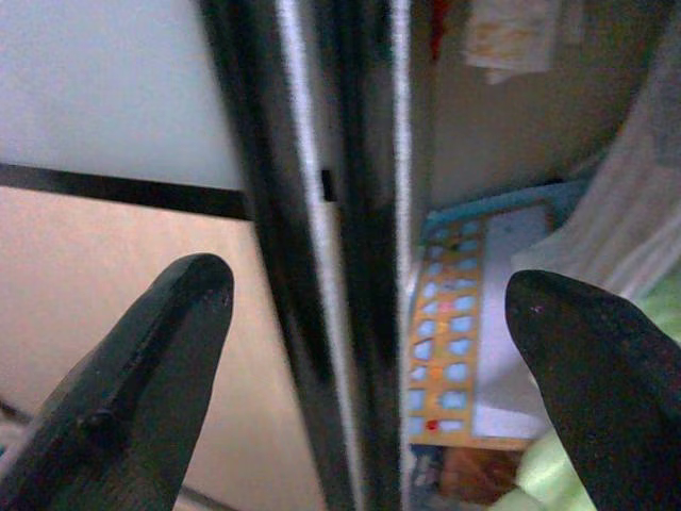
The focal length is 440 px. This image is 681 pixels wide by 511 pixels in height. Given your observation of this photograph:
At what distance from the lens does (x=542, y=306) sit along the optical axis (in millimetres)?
87

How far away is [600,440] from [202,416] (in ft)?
0.233

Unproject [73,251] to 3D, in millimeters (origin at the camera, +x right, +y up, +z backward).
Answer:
(-243, 2, -377)

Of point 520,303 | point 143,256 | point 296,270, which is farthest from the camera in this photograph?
point 143,256

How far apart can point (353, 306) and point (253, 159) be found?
5.30 inches

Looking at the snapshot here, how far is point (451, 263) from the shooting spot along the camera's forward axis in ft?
2.193

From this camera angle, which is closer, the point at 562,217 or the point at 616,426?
the point at 616,426

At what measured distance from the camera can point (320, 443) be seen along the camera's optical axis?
0.391 meters

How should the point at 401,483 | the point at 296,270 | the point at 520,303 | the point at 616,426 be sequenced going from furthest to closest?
the point at 401,483
the point at 296,270
the point at 520,303
the point at 616,426

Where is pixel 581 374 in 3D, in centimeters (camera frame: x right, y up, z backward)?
(4.1, -2.1, -7.3)

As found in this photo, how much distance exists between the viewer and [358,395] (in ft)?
1.206

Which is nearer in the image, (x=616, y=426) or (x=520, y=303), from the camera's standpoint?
(x=616, y=426)

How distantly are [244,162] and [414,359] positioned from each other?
1.466 feet

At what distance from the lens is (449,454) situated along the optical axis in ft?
1.736

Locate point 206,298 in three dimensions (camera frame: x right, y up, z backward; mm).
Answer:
(-27, -9, -83)

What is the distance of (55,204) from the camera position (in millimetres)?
344

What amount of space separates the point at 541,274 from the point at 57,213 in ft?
1.258

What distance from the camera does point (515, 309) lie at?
0.099 metres

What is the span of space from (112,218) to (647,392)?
346 millimetres

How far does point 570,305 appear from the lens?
77mm

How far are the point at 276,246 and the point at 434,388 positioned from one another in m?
0.381

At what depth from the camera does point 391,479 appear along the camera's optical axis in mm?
463

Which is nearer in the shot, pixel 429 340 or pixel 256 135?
pixel 256 135
